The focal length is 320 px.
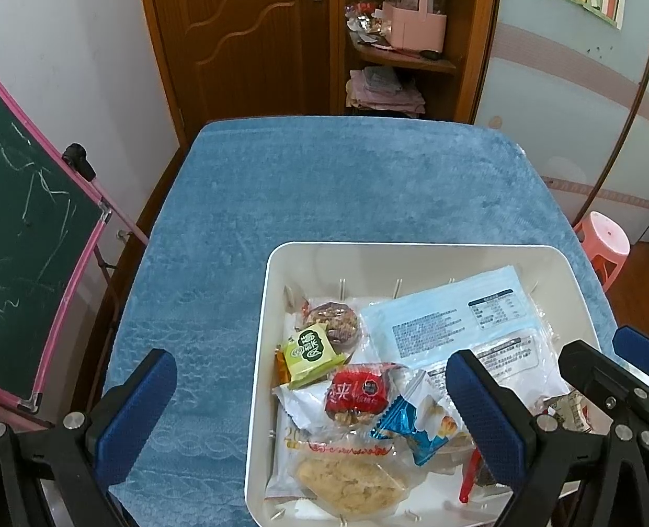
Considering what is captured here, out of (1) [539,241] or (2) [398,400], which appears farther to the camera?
(1) [539,241]

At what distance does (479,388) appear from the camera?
0.265ft

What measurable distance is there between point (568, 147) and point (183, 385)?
1333 millimetres

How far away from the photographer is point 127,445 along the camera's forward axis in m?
0.064

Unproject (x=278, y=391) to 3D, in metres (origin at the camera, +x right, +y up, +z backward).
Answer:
(-0.036, -0.103, -0.243)

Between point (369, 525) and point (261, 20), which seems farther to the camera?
point (261, 20)

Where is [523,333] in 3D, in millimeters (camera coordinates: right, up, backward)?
(153, -53, -207)

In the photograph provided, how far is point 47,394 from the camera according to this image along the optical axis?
64.4 centimetres

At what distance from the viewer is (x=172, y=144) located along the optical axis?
4.934ft

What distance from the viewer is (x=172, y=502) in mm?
209

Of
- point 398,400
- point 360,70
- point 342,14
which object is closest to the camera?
point 398,400

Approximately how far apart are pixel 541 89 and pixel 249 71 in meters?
1.246

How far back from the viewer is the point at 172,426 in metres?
0.257

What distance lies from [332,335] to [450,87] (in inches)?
35.68

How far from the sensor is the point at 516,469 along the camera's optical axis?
0.055 m

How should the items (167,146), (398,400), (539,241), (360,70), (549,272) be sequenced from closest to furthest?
(398,400), (549,272), (539,241), (360,70), (167,146)

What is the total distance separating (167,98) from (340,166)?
4.559ft

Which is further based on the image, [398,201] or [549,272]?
[398,201]

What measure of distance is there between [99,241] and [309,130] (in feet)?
3.056

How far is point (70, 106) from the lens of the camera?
0.714m

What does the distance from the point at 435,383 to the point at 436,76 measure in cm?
106.4

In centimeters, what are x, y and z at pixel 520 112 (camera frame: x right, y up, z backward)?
(63.9, 48.2, -81.1)

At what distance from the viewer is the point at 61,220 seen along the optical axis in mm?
499
